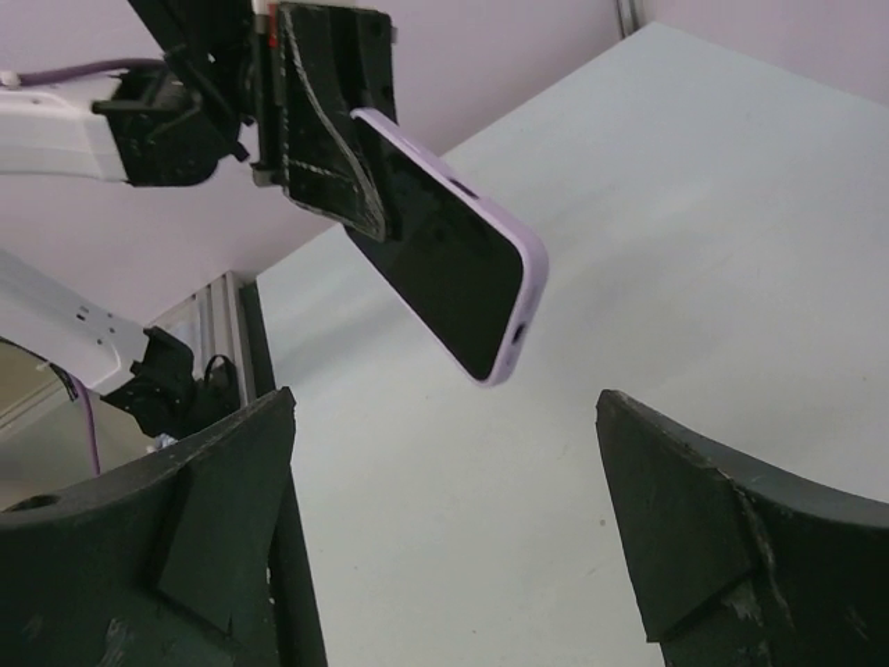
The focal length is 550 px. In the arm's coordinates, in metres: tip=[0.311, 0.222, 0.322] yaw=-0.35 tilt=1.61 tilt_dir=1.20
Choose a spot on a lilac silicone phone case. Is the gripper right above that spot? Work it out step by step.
Lilac silicone phone case: pixel (532, 250)
Where the gripper would land: (622, 640)
Offset right in the picture ≈ 0.028 m, after correcting for the viewing angle (in raw pixels, the point is left of the landing spot)
Offset up in the picture ≈ 0.068 m
Picture right, in the arm's axes = (cos(yaw), sin(yaw)) = (cos(-0.35), sin(-0.35)) = (0.939, -0.343)
Picture up, in the arm's axes = (-sin(yaw), cos(yaw)) = (0.343, 0.939)
Move = offset right × picture right + offset up × picture up = 0.028 × (0.939, -0.343) + 0.068 × (0.343, 0.939) = (0.050, 0.054) m
Target = tip + move = (0.311, 0.222) + (0.050, 0.054) = (0.361, 0.276) m
Distance to move = √(0.050² + 0.054²) = 0.074 m
Lined up (within 0.02 m)? 0.074 ≥ 0.02, so no
